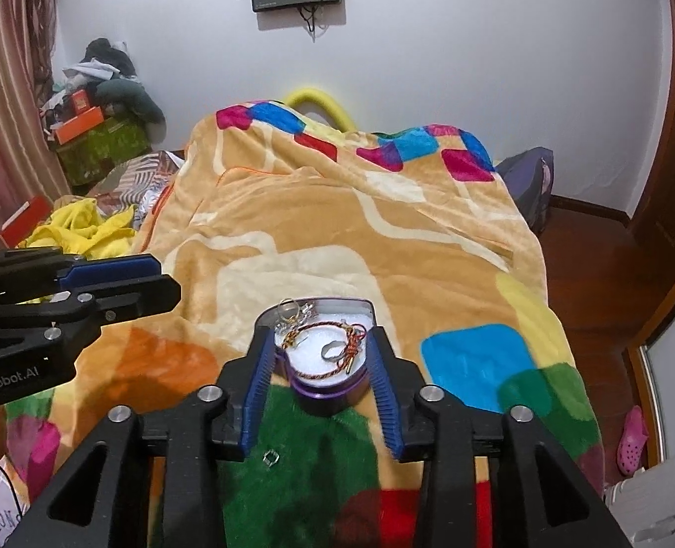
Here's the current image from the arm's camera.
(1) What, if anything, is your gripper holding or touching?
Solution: Your fingers are on either side of a purple-edged container with jewelry in it, and appear to be touching or about to grip it.
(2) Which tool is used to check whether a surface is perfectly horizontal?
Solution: A spirit level
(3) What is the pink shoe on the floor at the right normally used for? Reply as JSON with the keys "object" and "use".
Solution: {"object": "pink shoe", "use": "wearing on a foot to protect it while walking"}
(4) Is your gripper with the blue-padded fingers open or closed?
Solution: Open, with fingers apart
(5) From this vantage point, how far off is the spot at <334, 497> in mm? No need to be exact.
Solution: Roughly 162 mm.
